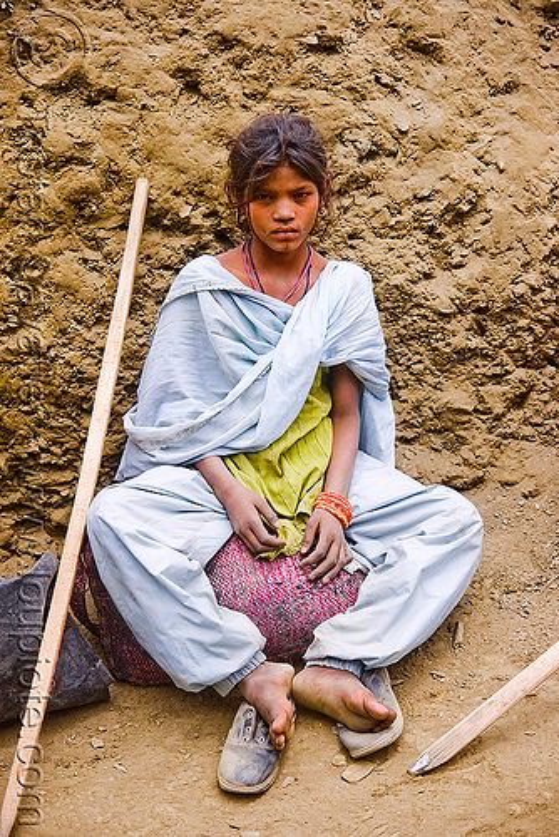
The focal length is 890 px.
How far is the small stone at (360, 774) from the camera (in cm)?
225.6
